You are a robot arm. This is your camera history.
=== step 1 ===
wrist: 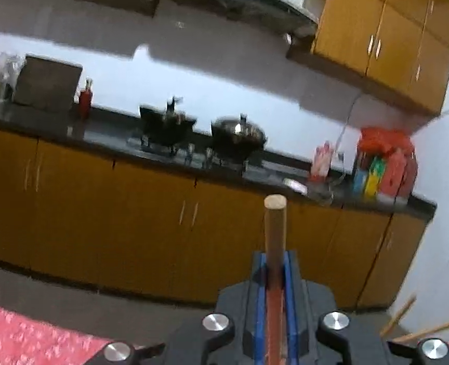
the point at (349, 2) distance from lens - 1.55 m
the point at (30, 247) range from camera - 1.35 m
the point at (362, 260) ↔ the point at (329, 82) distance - 1.21 m
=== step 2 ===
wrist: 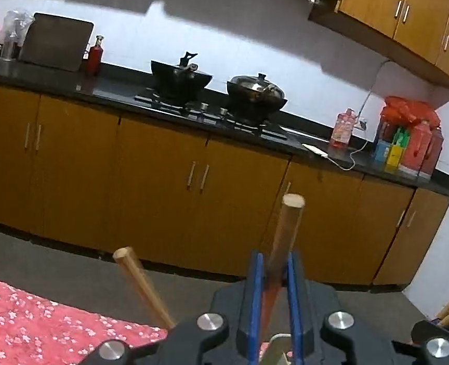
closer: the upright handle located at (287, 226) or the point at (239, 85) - the upright handle located at (287, 226)
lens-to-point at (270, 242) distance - 1.54 m
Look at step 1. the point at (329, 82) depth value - 2.04 m
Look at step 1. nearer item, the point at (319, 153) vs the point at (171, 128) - the point at (171, 128)
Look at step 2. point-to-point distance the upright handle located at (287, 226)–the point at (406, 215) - 1.82 m
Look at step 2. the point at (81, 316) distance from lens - 0.37 m
